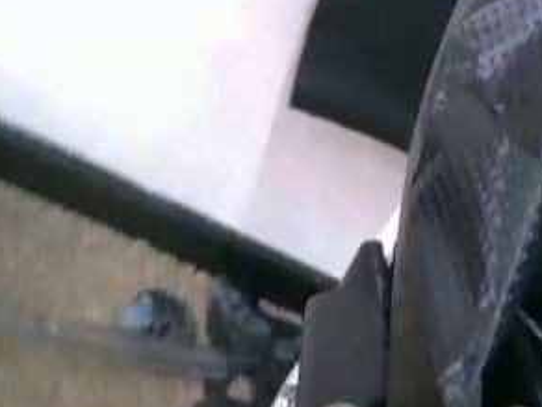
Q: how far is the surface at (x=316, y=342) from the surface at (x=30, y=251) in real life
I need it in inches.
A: 17.9 in
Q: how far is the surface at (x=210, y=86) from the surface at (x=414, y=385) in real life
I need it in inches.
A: 14.9 in
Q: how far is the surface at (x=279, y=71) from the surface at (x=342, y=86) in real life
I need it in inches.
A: 2.8 in
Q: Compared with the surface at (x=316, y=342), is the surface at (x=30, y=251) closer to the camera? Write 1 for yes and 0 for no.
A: 0
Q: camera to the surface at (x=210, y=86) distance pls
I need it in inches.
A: 17.8 in
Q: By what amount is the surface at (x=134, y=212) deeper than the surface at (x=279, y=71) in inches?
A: 3.8 in
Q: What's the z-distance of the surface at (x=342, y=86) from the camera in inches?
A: 15.0 in
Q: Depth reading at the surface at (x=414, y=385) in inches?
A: 3.5 in
